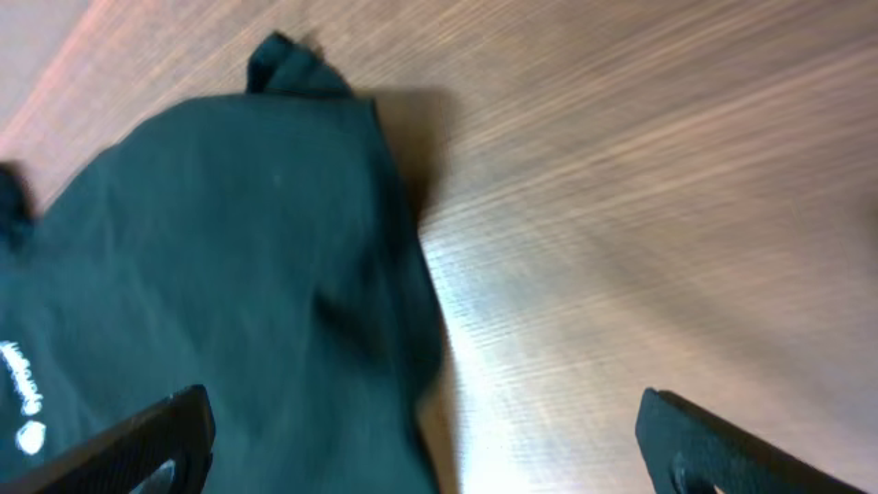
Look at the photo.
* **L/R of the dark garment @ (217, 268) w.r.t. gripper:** left
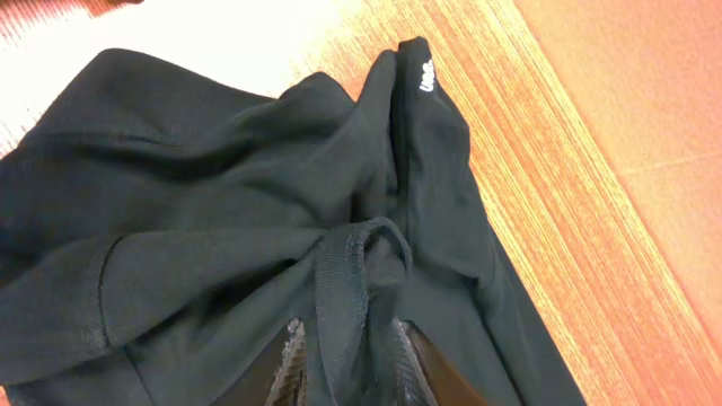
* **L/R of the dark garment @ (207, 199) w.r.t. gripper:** left
